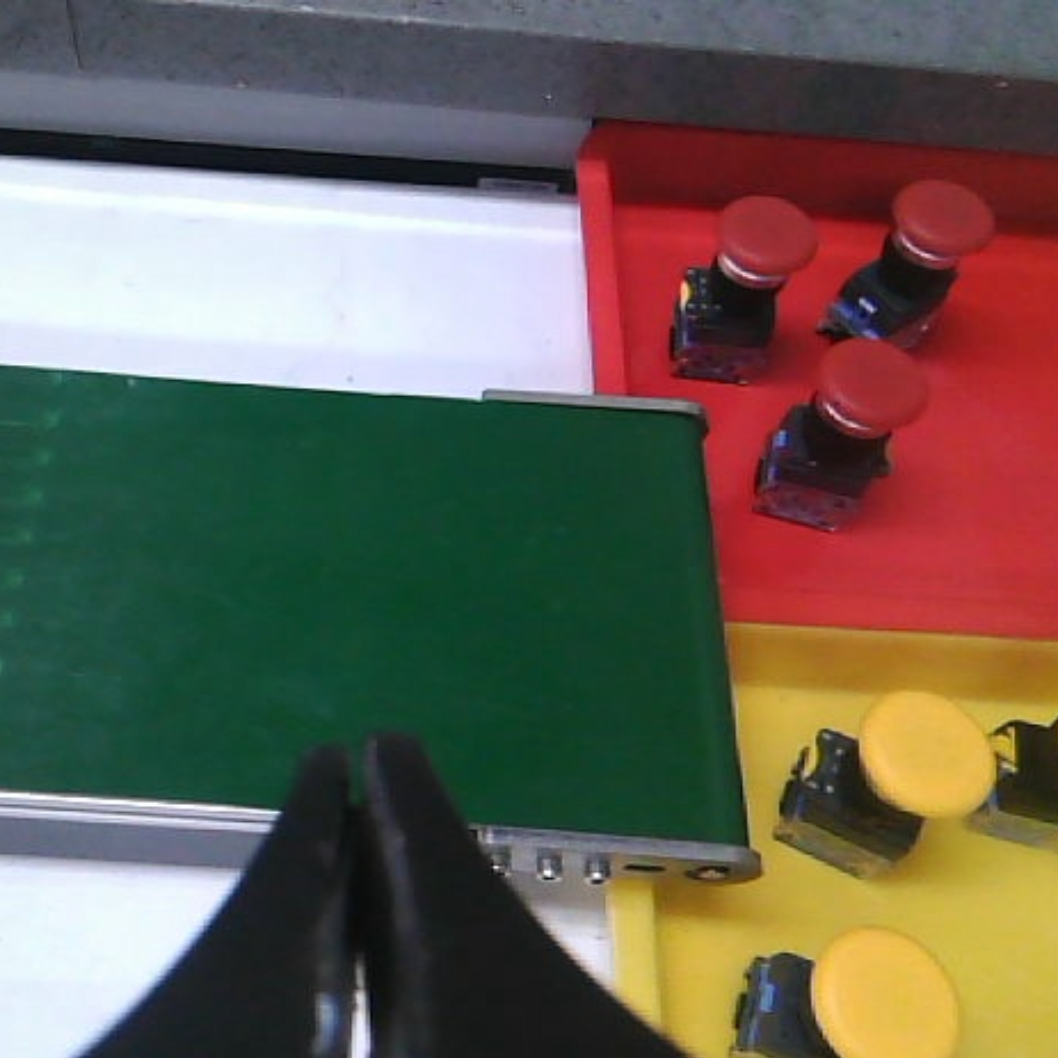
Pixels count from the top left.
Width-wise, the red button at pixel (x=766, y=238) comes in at 35 mm.
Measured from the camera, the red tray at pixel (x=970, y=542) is 444 mm away.
